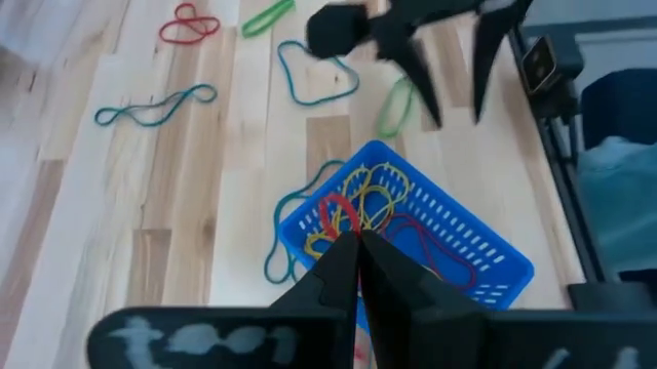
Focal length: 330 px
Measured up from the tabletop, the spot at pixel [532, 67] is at 1.0 in.
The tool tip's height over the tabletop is 7.5 in.
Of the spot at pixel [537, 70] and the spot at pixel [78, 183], the spot at pixel [78, 183] is lower.
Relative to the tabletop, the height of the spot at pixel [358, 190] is 0.8 in.
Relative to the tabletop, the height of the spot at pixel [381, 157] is 1.9 in.
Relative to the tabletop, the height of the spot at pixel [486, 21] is 5.3 in.
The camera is 11.7 in above the tabletop.
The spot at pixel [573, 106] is 1.3 in above the tabletop.
